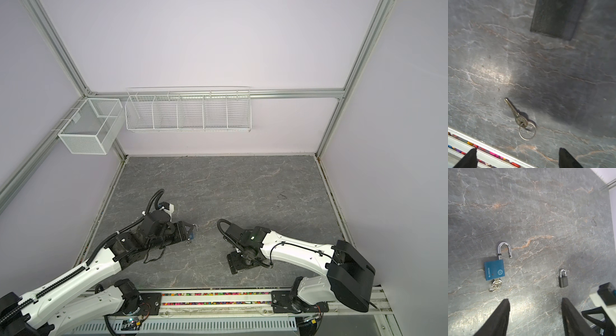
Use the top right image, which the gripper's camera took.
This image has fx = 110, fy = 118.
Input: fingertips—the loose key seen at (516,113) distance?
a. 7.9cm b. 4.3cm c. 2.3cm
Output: b.
